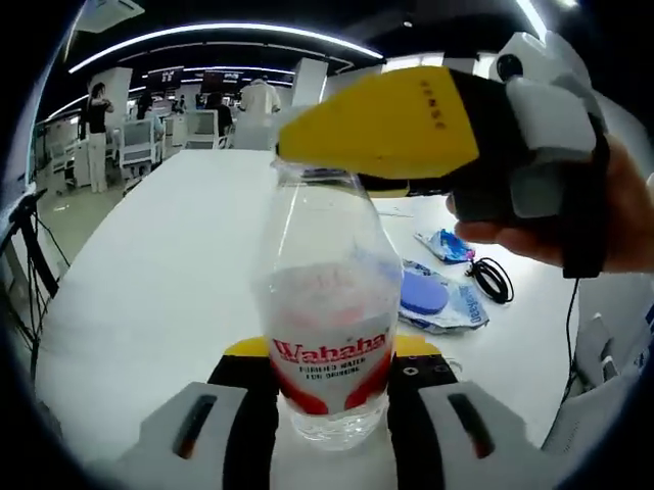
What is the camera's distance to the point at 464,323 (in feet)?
0.730

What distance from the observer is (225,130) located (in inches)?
82.88

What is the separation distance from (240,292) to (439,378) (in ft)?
0.708

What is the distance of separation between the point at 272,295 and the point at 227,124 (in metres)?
2.768

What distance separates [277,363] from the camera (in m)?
0.073

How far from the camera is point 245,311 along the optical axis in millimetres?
203

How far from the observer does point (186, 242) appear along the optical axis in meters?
0.265

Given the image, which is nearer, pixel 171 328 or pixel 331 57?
pixel 171 328

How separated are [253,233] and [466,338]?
34.8cm

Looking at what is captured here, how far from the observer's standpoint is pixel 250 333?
0.605 feet

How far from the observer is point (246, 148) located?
968 mm

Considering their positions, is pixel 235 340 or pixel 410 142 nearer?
pixel 410 142

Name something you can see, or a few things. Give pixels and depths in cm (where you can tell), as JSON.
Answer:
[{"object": "clear Wahaha water bottle", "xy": [329, 306]}, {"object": "coiled black cable", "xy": [491, 279]}, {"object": "white table", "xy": [153, 265], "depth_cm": 21.0}]

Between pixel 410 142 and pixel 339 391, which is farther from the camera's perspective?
pixel 339 391

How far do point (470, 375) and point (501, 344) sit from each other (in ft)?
0.319

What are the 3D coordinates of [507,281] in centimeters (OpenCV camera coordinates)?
(40.3, 8.8, 37.4)

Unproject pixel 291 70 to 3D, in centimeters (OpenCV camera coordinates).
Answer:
(-116.7, -483.0, 453.4)

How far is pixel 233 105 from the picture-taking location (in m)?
2.335
